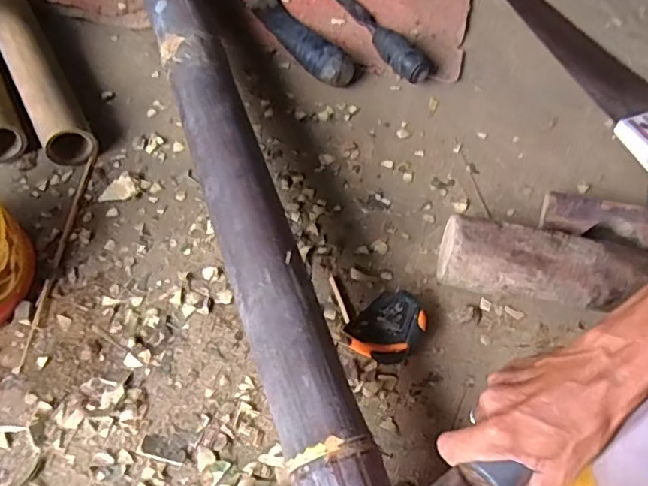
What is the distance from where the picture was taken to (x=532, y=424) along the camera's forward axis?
0.342 m

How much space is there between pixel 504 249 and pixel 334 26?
38.1cm

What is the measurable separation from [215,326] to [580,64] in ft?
1.722

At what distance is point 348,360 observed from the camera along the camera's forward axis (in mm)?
526

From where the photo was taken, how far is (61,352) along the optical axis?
527 mm

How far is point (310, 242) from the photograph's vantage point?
58.2cm

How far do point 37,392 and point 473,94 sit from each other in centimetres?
56.1

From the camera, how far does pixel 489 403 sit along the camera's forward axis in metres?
0.361

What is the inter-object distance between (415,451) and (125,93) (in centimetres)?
50.8

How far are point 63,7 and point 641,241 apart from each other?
0.725 metres

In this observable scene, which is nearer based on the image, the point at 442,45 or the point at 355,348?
the point at 355,348

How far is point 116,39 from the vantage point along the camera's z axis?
27.95 inches

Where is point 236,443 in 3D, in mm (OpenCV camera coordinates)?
(-75, 173, 490)

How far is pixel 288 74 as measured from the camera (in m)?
0.686

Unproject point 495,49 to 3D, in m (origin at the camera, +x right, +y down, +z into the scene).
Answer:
(0.214, -0.242, 0.695)

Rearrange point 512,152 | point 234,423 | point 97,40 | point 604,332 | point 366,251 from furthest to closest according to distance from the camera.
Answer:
point 97,40 → point 512,152 → point 366,251 → point 234,423 → point 604,332

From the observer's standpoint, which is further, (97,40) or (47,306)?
(97,40)

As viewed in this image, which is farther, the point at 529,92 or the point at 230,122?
the point at 529,92

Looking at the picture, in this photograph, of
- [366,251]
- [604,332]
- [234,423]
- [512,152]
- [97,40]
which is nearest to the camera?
[604,332]

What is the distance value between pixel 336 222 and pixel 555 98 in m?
0.313

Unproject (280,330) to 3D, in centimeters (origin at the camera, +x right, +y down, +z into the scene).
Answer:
(-3.3, 6.6, 42.7)

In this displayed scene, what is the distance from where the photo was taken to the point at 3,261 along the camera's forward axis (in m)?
0.499

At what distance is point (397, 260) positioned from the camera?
1.884 ft
